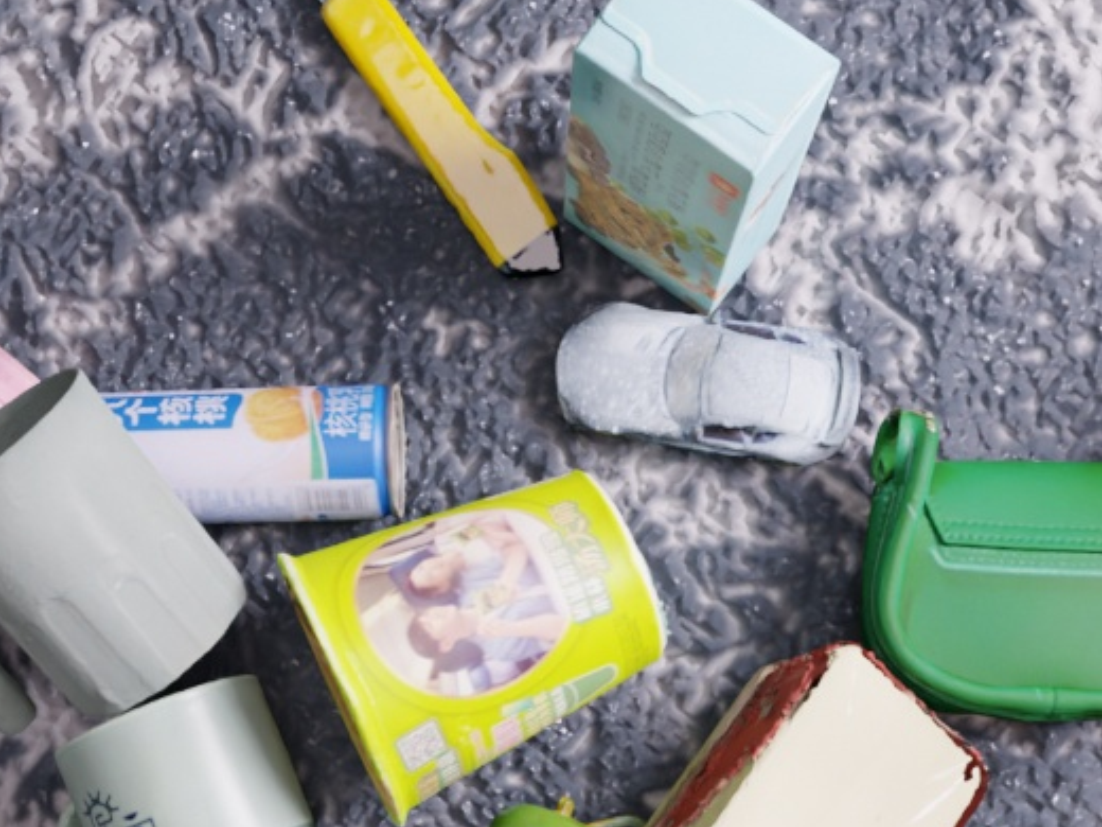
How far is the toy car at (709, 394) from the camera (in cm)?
77.2
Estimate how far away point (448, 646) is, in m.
0.68
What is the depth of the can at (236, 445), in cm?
76.9
